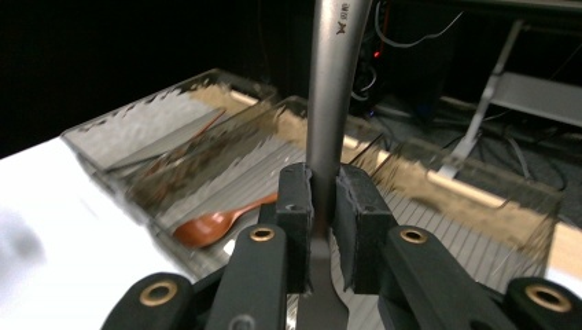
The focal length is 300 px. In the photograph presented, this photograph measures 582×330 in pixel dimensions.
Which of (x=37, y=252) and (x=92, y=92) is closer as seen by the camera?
(x=37, y=252)

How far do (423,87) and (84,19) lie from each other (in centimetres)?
142.6

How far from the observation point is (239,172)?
1.406 ft

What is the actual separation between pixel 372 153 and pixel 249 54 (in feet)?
4.015

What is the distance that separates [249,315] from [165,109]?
49.9cm

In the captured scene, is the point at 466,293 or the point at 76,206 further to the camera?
the point at 76,206

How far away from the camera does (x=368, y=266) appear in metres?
0.074

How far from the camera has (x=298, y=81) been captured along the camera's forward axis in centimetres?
168.8

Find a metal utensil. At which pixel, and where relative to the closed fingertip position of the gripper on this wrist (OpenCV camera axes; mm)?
[330, 103], offset (2, -23, -31)

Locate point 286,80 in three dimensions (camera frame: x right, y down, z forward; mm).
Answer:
(-26, -481, 1702)

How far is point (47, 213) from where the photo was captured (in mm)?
383

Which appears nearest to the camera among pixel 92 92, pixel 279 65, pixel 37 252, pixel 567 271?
pixel 567 271

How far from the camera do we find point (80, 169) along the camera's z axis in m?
0.450

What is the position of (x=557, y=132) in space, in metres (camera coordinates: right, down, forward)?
(1.412, -0.170, 1.565)

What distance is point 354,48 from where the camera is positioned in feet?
0.258

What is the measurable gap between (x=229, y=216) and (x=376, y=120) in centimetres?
153.5

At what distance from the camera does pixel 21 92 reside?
0.724m

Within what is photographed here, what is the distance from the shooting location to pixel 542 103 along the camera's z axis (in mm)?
1301
